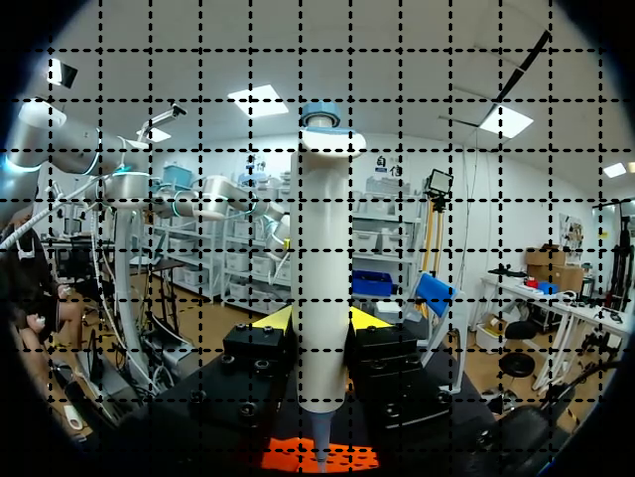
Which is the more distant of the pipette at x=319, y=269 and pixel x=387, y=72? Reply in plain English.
Ranking the pipette at x=319, y=269 and pixel x=387, y=72 by depth, the farther comes out as pixel x=387, y=72.

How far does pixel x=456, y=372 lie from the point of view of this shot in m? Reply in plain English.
The depth of pixel x=456, y=372 is 0.33 m.

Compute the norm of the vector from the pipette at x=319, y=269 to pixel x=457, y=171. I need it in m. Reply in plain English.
The estimated distance from pixel x=457, y=171 to the pipette at x=319, y=269 is 3.17 m.

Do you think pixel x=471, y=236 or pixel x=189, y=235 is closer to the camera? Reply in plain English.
Between pixel x=189, y=235 and pixel x=471, y=236, the nearer to the camera turns out to be pixel x=471, y=236.

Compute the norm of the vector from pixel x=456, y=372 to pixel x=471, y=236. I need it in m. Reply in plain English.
Between pixel x=456, y=372 and pixel x=471, y=236, the distance is 2.71 m.

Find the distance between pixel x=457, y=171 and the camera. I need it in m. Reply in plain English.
The z-distance from the camera to pixel x=457, y=171 is 2.43 m.

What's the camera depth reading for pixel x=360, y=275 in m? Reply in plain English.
The estimated depth of pixel x=360, y=275 from the camera is 2.53 m.

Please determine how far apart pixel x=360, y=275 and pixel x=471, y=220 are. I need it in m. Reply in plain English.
A straight line from pixel x=360, y=275 to pixel x=471, y=220 would be 1.77 m long.

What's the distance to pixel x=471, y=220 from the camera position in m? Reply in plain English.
The depth of pixel x=471, y=220 is 2.38 m.

